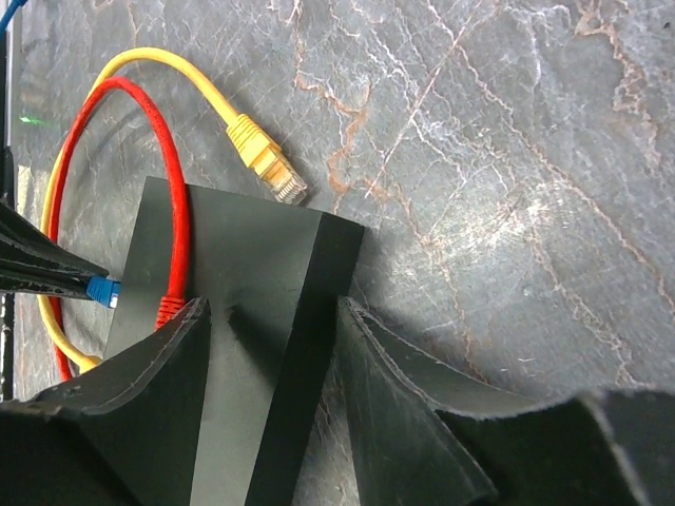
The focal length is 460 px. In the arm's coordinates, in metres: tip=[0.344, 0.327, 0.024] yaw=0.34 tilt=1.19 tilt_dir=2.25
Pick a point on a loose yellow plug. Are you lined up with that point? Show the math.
Loose yellow plug: at (265, 158)
Going straight down, the gripper lands at: (273, 306)
Error right in the image ≈ -0.011 m
Error up in the image ≈ 0.057 m
Image right, in the arm's axes = (cos(yaw), sin(yaw)) = (cos(0.34), sin(0.34)) = (0.943, 0.333)
Image up, in the arm's axes = (-sin(yaw), cos(yaw)) = (-0.333, 0.943)
Move = error right × image right + error up × image up = -0.011 × (0.943, 0.333) + 0.057 × (-0.333, 0.943) = (-0.029, 0.050) m
New position = tip + move = (0.344, 0.327) + (-0.029, 0.050) = (0.315, 0.377) m
Length of the move = √((-0.029)² + 0.050²) = 0.058 m
Lined up (within 0.02 m)? 0.058 ≥ 0.02, so no
